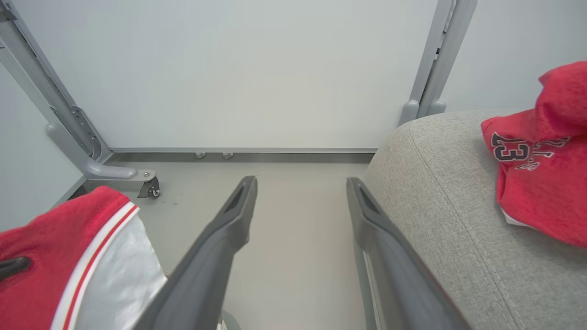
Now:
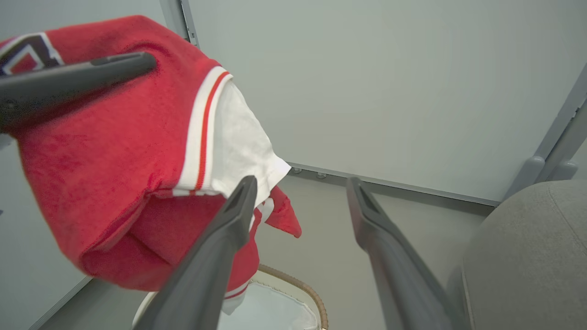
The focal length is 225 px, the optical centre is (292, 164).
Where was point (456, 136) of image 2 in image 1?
[340, 92]
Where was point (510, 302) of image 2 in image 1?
hidden
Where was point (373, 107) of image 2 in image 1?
[257, 72]
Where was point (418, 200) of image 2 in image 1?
[325, 161]
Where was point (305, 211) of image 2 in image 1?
[213, 197]
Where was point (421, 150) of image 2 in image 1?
[313, 111]
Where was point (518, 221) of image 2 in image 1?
[386, 164]
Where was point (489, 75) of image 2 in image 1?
[357, 25]
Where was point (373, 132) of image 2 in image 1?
[264, 100]
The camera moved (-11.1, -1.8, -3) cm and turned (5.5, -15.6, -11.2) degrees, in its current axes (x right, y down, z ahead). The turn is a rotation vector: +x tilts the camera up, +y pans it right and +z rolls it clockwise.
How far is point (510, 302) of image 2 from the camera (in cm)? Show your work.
Match in image 1: hidden, so can't triangulate
Depth by eye ≈ 27.8 cm
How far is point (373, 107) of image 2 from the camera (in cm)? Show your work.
Match in image 1: (257, 72)
Lens distortion: small
Corrected for the turn = (257, 72) rotated by (-5.5, 15.6, 11.2) degrees = (334, 97)
Parallax in x = 334 - 373 = -39 px
Pixels from centre = 334 - 292 = 42 px
Depth = (focal length × move right - pixels from centre × move ahead) / parallax = (225 × (-11.1) - 42 × (-3)) / (-39) = (-2497.5 - (-126)) / (-39) = -2371.5 / (-39) = 60.8 cm
